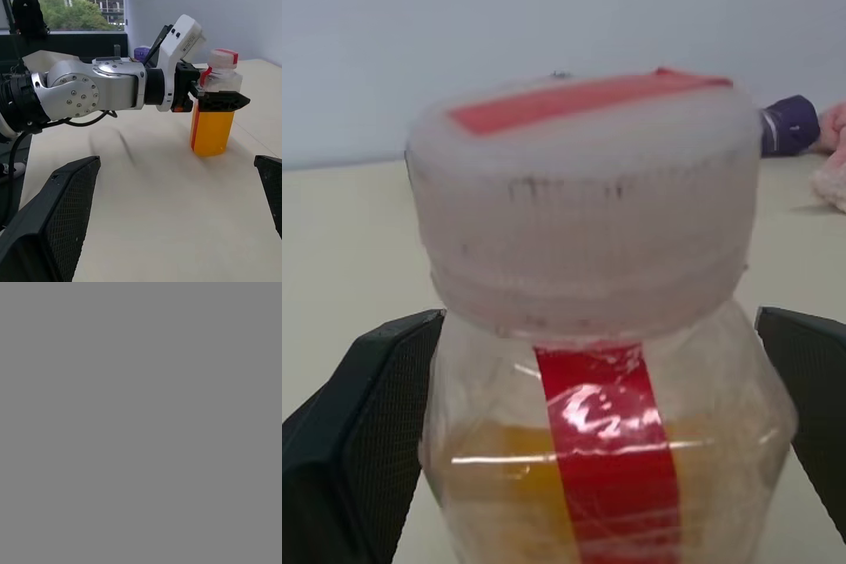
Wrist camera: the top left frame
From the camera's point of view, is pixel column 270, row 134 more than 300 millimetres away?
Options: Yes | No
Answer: Yes
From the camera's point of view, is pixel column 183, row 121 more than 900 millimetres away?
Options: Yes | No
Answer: No
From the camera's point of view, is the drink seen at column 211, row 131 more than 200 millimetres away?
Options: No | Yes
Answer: Yes
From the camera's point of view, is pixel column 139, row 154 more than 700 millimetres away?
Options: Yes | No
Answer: No
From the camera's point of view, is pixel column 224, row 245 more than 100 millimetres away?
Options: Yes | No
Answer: Yes
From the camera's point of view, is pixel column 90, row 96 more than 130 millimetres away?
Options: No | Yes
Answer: Yes
